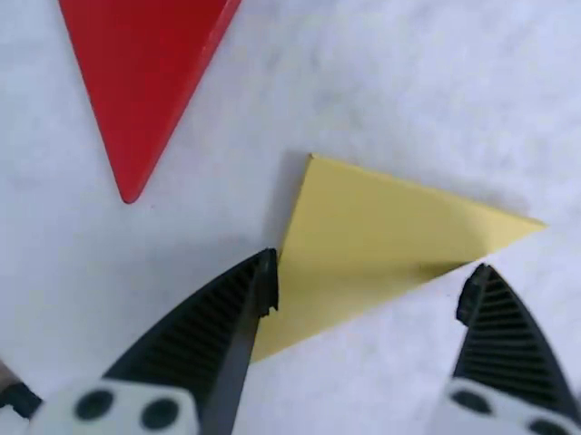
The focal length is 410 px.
The range from the camera to the spot at pixel <553, 351> is 8.8 cm.
In this image, the depth of the spot at pixel <305, 31> is roughly 11.5 cm.
As for the spot at pixel <39, 168> and the spot at pixel <545, 414>, the farther away is the spot at pixel <39, 168>.
The real-world distance between the spot at pixel <379, 166> and the spot at pixel <553, 351> is approximately 6.3 cm.
The segment joining the spot at pixel <118, 17> and the spot at pixel <305, 31> has a length of 5.2 cm.
